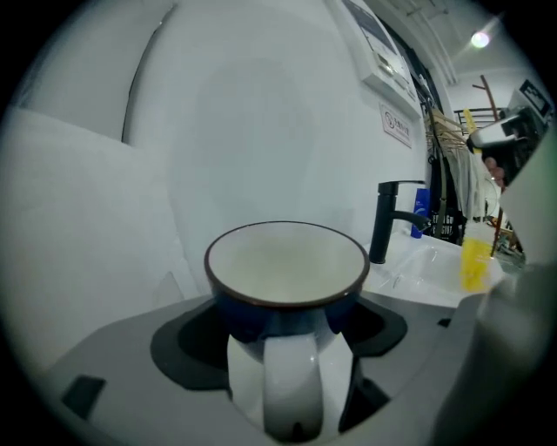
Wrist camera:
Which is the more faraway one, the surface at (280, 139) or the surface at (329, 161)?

the surface at (329, 161)

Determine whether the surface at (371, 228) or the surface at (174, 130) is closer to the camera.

the surface at (174, 130)

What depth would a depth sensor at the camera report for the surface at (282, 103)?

around 209 mm

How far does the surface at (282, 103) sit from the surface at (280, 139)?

around 83 mm

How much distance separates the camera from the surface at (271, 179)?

around 238 mm

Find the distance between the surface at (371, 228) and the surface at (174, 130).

around 541 mm

